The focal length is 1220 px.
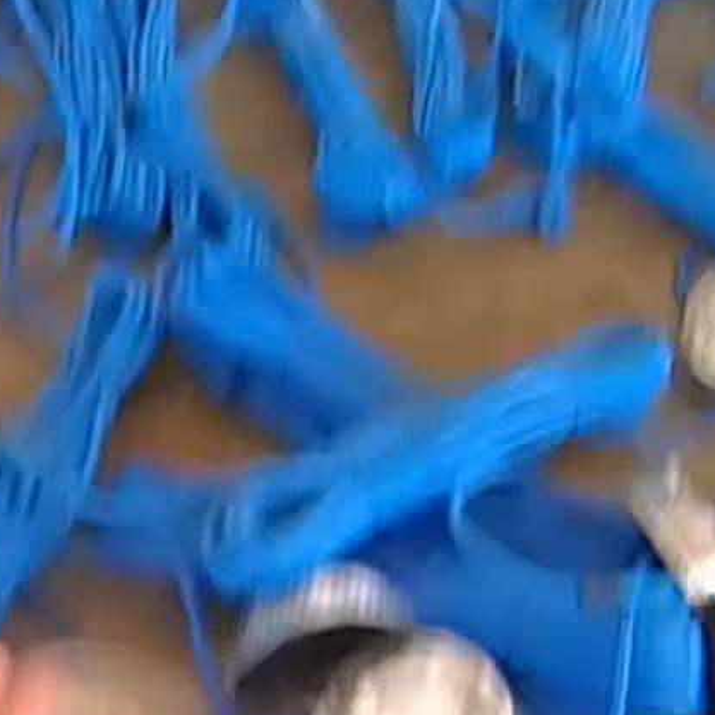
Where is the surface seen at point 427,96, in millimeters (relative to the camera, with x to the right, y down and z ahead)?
(58, -217, 1023)

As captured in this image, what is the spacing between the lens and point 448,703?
610mm

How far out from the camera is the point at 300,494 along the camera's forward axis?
648 mm

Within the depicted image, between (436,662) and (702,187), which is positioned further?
(702,187)

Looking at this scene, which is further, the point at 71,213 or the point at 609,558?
the point at 71,213

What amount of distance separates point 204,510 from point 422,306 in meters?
0.320

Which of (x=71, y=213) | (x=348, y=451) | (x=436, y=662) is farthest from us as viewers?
(x=71, y=213)

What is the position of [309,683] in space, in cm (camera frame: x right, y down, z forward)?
(-2.5, 17.0, 63.7)

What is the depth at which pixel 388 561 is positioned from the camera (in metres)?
0.695

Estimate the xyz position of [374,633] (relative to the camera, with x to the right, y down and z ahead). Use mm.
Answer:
(9, 146, 650)

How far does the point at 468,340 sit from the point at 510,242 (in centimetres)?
9.0

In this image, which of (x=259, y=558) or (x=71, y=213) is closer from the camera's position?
(x=259, y=558)

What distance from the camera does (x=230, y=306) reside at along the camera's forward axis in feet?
2.632

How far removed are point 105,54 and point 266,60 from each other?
0.136 m

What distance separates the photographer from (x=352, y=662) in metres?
0.643

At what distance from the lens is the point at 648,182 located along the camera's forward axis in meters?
1.025

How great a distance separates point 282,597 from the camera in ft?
2.104

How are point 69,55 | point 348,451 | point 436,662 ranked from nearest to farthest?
point 436,662, point 348,451, point 69,55

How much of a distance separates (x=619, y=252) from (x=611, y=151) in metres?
0.099

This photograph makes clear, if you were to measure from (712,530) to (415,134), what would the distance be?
0.427 meters

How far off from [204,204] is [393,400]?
0.779 ft

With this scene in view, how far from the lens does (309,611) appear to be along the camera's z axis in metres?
0.638

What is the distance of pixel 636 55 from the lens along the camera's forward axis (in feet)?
3.503
